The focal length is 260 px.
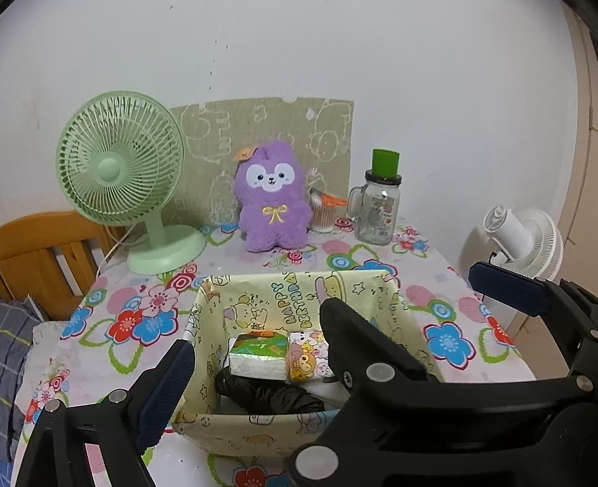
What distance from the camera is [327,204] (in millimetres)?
490

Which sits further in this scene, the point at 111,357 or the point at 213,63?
the point at 213,63

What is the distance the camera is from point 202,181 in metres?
0.54

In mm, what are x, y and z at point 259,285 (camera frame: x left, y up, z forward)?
(39, -41, 252)

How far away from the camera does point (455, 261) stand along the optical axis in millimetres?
763

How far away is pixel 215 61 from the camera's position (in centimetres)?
41.5

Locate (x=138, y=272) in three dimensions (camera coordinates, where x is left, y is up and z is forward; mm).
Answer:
(298, -47, 415)

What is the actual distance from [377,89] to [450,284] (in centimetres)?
43.4

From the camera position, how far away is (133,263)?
0.42m

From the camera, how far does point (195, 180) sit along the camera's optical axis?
533 millimetres

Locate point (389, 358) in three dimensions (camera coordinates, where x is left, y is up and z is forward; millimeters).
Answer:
(-25, -31, 63)

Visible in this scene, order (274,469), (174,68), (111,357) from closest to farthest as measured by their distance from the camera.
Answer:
(274,469), (111,357), (174,68)

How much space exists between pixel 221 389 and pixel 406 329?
17.5 cm

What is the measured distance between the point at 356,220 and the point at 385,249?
0.277 feet

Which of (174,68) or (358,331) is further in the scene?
(174,68)

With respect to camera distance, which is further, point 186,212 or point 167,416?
point 186,212

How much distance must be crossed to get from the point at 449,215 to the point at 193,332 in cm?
73.5

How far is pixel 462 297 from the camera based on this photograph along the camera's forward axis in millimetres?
369

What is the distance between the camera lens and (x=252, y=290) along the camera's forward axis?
254 millimetres

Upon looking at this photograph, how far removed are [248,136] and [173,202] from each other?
0.23 m

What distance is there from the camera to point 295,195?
0.48 meters

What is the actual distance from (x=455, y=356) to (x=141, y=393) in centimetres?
34.0

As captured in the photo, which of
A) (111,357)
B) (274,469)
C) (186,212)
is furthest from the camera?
(186,212)
